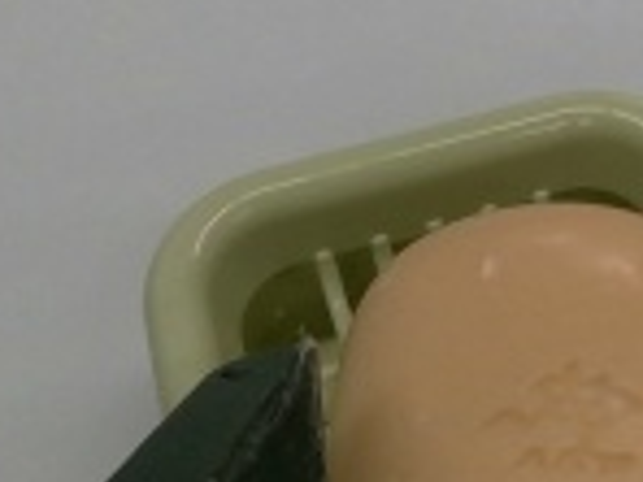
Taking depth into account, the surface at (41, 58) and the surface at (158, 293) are 95 millimeters apart.
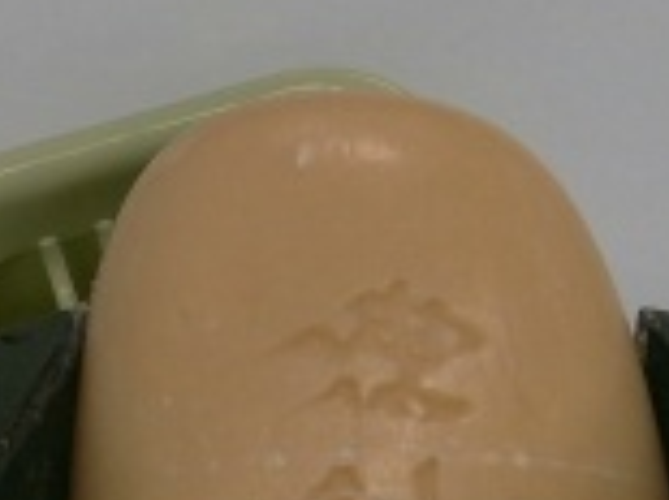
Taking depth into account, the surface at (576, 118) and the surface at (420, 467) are 122 millimeters apart.
